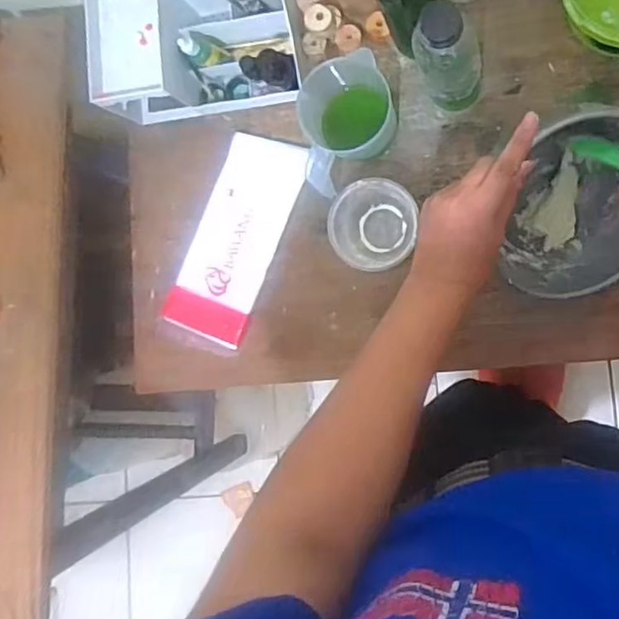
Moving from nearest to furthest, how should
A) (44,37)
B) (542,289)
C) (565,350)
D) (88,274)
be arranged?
(542,289)
(565,350)
(44,37)
(88,274)

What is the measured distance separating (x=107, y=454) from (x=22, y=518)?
70.6 centimetres

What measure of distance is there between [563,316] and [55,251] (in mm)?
589

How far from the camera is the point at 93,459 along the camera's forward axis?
1.47 metres

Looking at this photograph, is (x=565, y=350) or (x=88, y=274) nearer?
(x=565, y=350)

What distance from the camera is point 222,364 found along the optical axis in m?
0.78

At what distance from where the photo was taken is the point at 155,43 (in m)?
0.71

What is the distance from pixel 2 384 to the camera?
78.7cm

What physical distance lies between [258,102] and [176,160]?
143 millimetres

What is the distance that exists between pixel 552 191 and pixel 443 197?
0.636 feet

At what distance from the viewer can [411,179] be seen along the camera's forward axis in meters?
0.70

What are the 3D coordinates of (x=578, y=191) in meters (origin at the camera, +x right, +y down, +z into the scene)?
(0.296, -0.130, 0.624)

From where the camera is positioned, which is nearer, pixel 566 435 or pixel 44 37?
pixel 44 37

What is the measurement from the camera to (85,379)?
47.02 inches

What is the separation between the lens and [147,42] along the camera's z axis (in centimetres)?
71.3

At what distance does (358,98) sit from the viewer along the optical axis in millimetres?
699

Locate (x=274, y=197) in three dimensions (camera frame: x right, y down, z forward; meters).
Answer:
(-0.041, -0.141, 0.760)

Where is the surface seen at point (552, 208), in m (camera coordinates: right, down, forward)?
(0.268, -0.110, 0.631)

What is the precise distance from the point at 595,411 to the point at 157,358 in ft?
3.20

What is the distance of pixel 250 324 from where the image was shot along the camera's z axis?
0.77 meters

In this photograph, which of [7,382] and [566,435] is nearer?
[7,382]

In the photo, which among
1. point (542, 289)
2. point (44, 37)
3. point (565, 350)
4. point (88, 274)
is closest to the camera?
point (542, 289)
